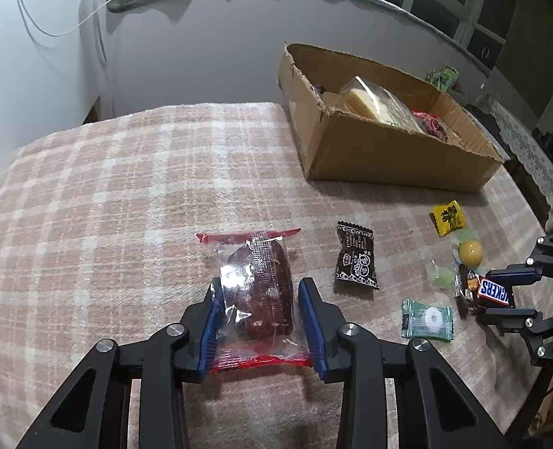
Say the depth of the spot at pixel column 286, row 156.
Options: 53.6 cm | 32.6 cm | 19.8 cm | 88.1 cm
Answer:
19.8 cm
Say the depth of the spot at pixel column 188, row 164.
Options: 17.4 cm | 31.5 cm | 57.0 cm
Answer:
17.4 cm
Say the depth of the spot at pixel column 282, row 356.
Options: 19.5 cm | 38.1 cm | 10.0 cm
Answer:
10.0 cm
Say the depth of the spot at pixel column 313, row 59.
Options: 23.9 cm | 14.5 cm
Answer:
23.9 cm
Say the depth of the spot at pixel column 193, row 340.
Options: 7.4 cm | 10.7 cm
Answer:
7.4 cm
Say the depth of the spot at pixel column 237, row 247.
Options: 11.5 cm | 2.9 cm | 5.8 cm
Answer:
11.5 cm
